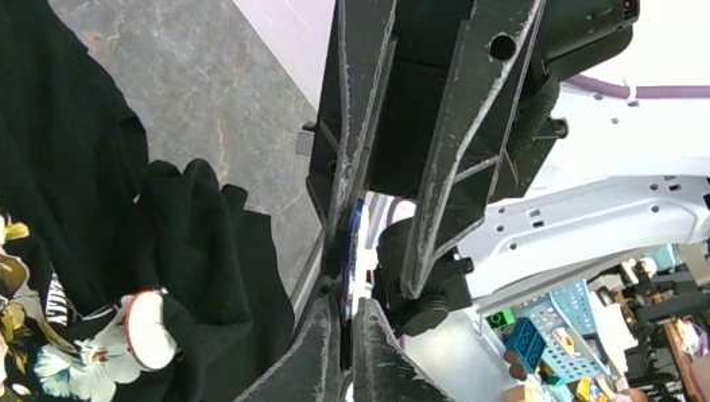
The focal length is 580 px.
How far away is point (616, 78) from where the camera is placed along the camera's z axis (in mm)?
368

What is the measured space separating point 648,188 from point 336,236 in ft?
1.193

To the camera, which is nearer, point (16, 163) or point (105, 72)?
point (16, 163)

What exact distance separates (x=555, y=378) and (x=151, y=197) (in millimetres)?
846

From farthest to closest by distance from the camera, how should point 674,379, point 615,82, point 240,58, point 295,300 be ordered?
point 674,379 → point 240,58 → point 295,300 → point 615,82

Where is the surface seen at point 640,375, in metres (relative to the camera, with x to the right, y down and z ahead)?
(1.948, 1.189, 3.877)

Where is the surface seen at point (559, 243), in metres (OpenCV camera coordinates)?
(0.163, 0.034, 0.461)

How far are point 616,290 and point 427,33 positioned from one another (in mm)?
1318

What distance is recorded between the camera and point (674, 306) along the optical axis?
1.362 meters

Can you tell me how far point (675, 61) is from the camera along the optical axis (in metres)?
0.675

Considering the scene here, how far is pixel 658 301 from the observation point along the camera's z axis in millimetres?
1362

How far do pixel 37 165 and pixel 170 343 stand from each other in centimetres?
14.4

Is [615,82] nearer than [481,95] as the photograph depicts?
No

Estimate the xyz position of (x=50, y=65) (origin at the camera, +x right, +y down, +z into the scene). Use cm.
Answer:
(-20.6, -9.1, 39.9)

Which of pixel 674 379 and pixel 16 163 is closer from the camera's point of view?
pixel 16 163

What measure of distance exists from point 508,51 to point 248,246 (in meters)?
0.348

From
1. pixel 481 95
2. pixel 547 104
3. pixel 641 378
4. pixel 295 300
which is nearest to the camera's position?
pixel 481 95

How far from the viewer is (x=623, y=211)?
44.4 centimetres

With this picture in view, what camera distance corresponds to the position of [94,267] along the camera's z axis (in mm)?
359

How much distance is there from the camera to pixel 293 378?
0.300 feet

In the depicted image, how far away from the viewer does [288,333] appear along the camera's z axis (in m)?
0.473

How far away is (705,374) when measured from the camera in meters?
3.043

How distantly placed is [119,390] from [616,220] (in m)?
0.368
